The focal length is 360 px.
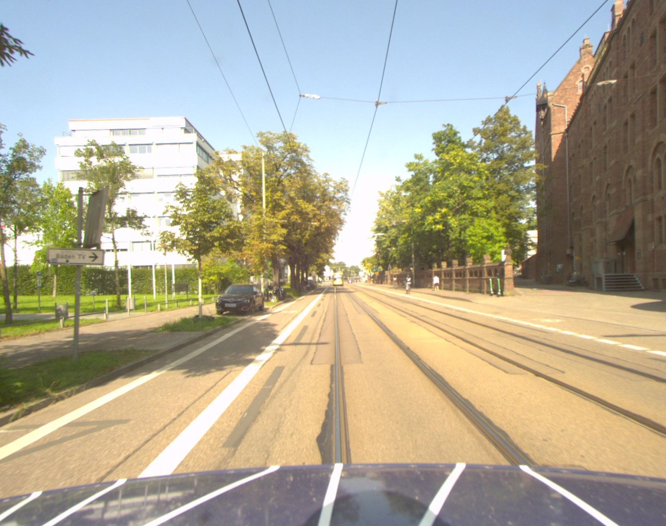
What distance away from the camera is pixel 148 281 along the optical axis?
1578 inches

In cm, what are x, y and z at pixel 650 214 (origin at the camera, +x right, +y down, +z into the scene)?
(1978, -297, 2228)

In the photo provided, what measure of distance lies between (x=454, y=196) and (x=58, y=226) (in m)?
36.9

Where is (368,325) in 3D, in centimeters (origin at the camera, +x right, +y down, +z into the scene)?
(128, 224, 1278)

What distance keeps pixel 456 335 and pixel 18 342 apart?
1243 centimetres

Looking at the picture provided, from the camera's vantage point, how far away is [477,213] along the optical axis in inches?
1515

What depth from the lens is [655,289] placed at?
71.3 ft

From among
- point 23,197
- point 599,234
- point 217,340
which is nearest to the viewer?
point 217,340

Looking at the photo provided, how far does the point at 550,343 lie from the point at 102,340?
12.3 m

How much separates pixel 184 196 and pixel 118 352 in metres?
6.48

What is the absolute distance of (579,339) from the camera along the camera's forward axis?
342 inches

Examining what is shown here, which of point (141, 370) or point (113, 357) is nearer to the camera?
point (141, 370)

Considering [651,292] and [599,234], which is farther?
[599,234]

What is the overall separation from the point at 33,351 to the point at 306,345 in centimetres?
693

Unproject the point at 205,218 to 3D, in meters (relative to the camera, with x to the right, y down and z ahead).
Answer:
(-4.64, -1.60, 13.43)

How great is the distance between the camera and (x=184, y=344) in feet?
32.4

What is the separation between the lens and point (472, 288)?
28.8m

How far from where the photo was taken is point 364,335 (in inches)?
412

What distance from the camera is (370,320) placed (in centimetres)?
1410

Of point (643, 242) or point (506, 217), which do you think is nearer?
point (643, 242)

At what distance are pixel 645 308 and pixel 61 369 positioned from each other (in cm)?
1977

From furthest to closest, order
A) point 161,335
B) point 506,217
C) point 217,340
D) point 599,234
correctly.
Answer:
1. point 506,217
2. point 599,234
3. point 161,335
4. point 217,340

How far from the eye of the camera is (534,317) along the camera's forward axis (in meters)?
13.8
